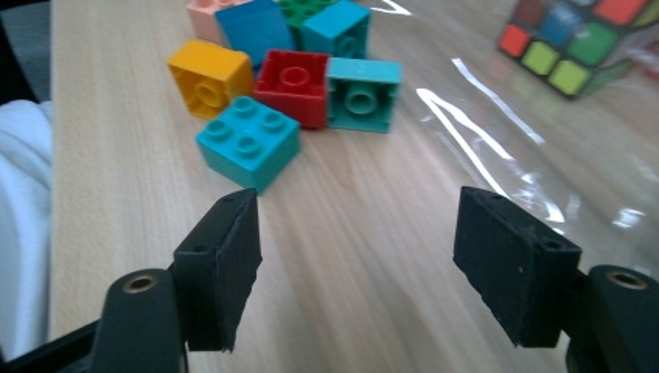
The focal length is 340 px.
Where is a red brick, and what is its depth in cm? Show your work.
Location: (292, 86)
Edge pixels: (256, 86), (327, 92)
Span in pixels = sqrt((327 - 256)^2 + (92 - 86)^2) = 71 px
Actual span ≈ 3.3 cm
Depth = focal length * actual span / span in pixels = 340 * 3.3 / 71 = 15.8 cm
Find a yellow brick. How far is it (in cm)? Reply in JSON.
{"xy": [205, 76], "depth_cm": 14.5}
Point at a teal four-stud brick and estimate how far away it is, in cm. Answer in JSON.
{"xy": [249, 142], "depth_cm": 13.8}
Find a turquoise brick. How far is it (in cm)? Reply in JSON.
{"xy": [362, 92], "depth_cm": 15.0}
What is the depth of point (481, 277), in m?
0.084
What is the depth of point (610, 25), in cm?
15.0
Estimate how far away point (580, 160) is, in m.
0.159
